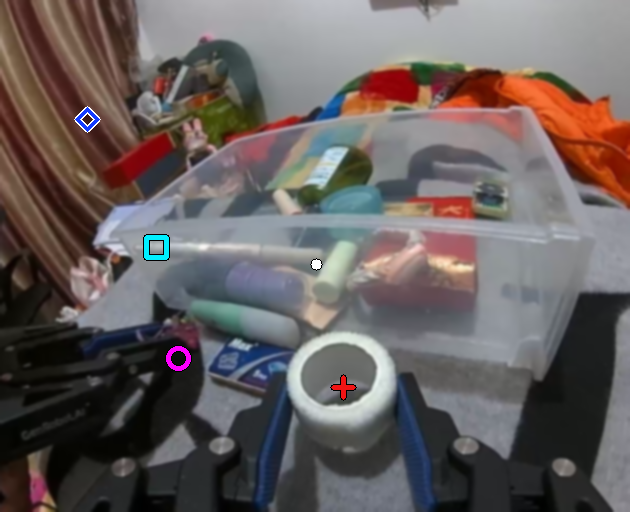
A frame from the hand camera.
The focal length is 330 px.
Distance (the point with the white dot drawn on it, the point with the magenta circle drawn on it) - 10.8 cm
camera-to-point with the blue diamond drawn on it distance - 144.6 cm
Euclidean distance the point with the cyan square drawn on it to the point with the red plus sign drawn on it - 13.2 cm
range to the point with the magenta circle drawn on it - 17.7 cm
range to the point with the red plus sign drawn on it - 12.9 cm
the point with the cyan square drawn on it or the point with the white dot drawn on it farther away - The point with the cyan square drawn on it
